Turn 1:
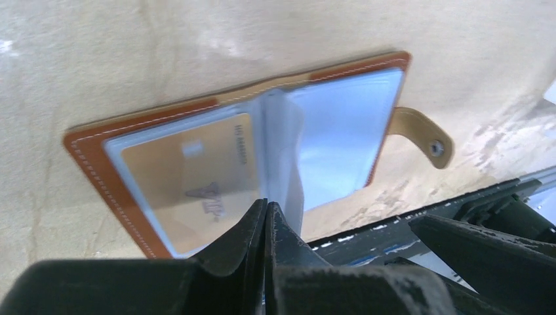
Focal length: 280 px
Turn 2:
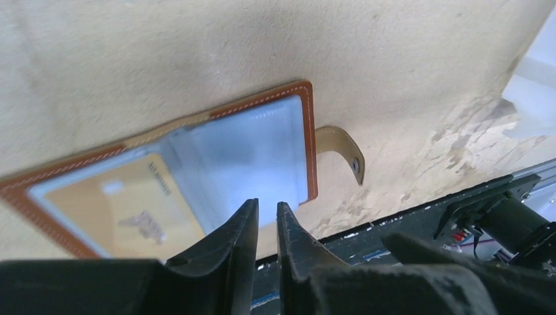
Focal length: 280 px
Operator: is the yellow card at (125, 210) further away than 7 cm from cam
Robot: Yes.
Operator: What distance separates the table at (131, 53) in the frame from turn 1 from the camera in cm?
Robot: Maybe 9.5 cm.
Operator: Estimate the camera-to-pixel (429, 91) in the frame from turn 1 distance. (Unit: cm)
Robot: Approximately 18.2 cm.
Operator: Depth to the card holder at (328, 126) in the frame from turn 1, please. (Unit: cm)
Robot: The card holder at (328, 126) in the frame from turn 1 sits about 15.1 cm away.
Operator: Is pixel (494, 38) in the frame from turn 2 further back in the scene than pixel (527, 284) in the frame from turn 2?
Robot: Yes.
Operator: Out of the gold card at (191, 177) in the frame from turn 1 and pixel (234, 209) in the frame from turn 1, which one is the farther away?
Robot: pixel (234, 209) in the frame from turn 1
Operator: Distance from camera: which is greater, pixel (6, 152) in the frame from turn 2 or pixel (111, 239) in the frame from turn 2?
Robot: pixel (111, 239) in the frame from turn 2
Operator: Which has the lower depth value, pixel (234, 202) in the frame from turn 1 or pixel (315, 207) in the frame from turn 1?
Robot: The nearer one is pixel (234, 202) in the frame from turn 1.
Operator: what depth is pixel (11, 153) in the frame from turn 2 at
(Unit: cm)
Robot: Approximately 12.0 cm.
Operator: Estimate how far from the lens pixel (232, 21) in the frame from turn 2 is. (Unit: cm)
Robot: It's 12.5 cm away.
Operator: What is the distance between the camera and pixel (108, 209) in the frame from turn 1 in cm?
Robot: I'd say 13.3 cm.
